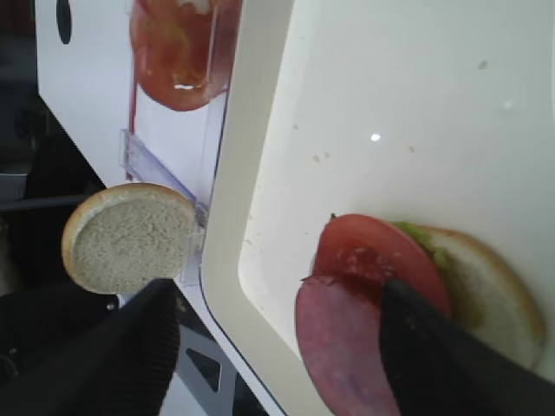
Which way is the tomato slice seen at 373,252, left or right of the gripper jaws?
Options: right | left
right
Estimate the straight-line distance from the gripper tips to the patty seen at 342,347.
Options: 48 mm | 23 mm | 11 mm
48 mm
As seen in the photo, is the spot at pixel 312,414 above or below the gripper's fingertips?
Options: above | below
below
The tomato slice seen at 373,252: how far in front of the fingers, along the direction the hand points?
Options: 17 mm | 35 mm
35 mm
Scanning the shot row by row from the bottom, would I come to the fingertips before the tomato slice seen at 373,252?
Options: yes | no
yes
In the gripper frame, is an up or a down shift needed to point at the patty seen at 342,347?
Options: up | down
down
